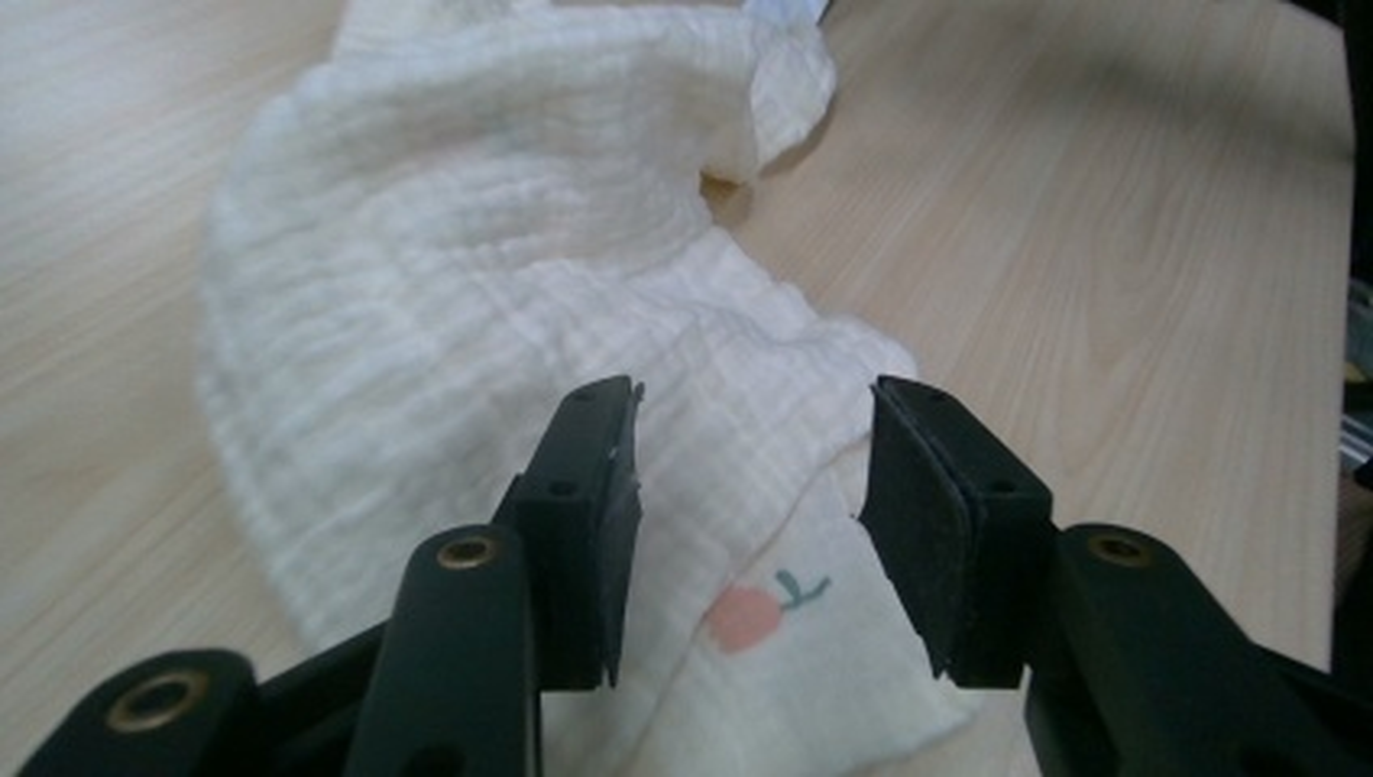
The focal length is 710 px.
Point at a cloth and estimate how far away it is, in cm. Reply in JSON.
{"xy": [471, 254], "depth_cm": 15.6}
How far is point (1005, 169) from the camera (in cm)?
25.4
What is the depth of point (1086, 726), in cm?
6.5
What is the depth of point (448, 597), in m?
0.063
